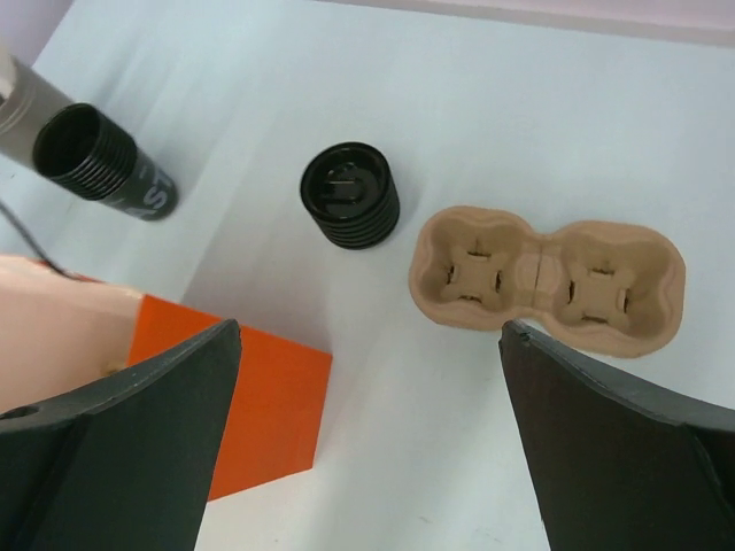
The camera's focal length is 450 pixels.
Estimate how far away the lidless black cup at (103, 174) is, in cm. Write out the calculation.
True size ~ 8.1 cm
Endpoints: (89, 200), (127, 134)
Size in pixels = sqrt((127 - 89)**2 + (200 - 134)**2) = 76 px
Depth = focal length * true size / size in pixels = 450 * 8.1 / 76 = 48.0 cm
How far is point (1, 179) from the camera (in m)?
0.671
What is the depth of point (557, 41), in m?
0.502
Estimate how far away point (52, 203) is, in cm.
62.9
